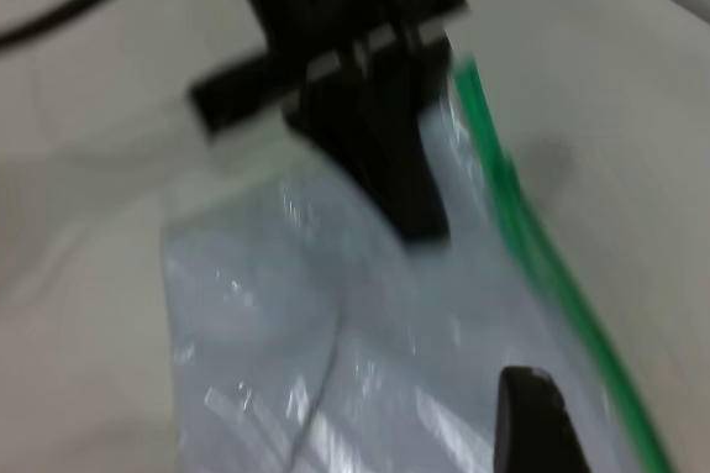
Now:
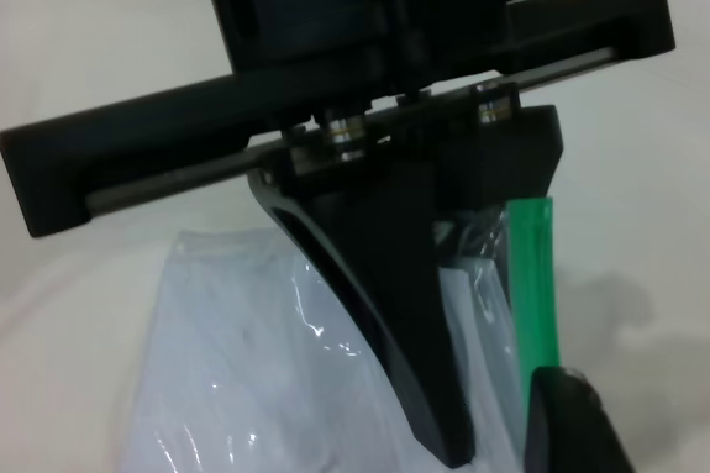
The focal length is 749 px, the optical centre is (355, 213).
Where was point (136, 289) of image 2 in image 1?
[152, 339]
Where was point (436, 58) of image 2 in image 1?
moved
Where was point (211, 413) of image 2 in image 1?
[239, 437]
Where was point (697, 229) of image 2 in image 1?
[606, 242]
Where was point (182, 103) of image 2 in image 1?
moved
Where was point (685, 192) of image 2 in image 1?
[595, 212]
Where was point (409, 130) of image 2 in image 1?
moved
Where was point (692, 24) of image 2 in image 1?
[586, 66]
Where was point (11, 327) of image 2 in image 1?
[44, 385]
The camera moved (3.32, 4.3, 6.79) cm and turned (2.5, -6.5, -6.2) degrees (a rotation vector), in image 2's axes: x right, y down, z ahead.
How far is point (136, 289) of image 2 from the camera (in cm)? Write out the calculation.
Same point in image 1: (152, 339)
Lens distortion: small
With the camera's turn undone = (152, 339) rotated by (-2.5, 6.5, 6.2) degrees = (226, 351)
Shift in x = 226 - 136 = 90 px
Pixels from centre = 226 - 355 = -129 px
Depth = (focal length * move right - pixels from centre * move ahead) / shift = (749 * 3.32 - (-129) * 6.79) / 90 = (2486.68 - (-875.91)) / 90 = 3362.59 / 90 = 37.4 cm
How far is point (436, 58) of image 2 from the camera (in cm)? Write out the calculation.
Same point in image 1: it moved, so can't triangulate
Depth ≈ 13.5 cm
